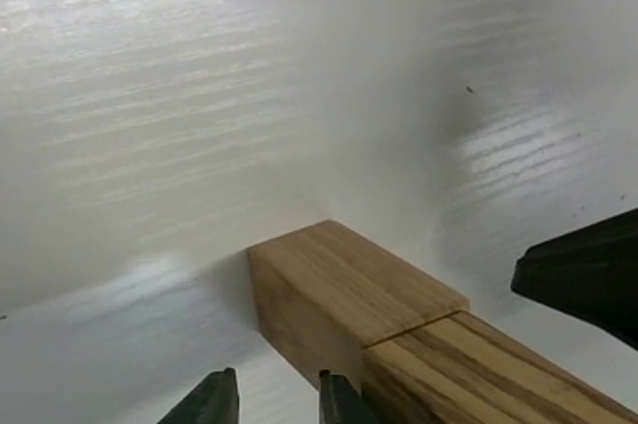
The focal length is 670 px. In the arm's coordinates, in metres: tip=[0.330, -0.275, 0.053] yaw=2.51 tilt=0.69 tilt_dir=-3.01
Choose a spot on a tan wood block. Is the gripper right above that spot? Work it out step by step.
Tan wood block: pixel (335, 294)
Going straight down, the gripper lands at: (195, 311)
Gap right in the picture: about 0.022 m
Gap up in the picture: about 0.015 m
Picture right, in the arm's axes = (cos(yaw), sin(yaw)) = (cos(2.51), sin(2.51)) = (-0.807, 0.590)
Picture up, in the arm's axes = (-sin(yaw), cos(yaw)) = (-0.590, -0.807)
Move = gap right * picture right + gap up * picture up = 0.022 * (-0.807, 0.590) + 0.015 * (-0.590, -0.807) = (-0.027, 0.001) m
Goal = tip + move = (0.330, -0.275) + (-0.027, 0.001) = (0.303, -0.274) m
Distance to move = sqrt((-0.027)^2 + 0.001^2) = 0.027 m
Lined up (within 0.02 m)? 0.027 >= 0.02, so no
